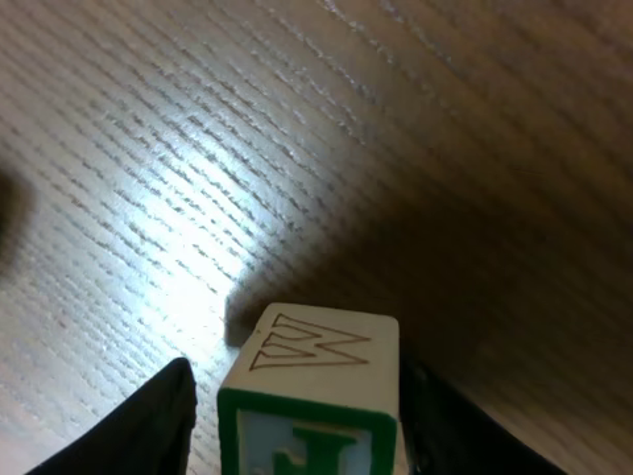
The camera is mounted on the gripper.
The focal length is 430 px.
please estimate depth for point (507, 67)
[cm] 7.5 centimetres or so.
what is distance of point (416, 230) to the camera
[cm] The camera is 8.7 centimetres from point (416, 230).
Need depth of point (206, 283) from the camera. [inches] Somewhere near 3.9 inches.
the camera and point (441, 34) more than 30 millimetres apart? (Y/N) Y
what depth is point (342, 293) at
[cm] Looks like 9.4 centimetres.
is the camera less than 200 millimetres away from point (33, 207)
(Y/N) Y
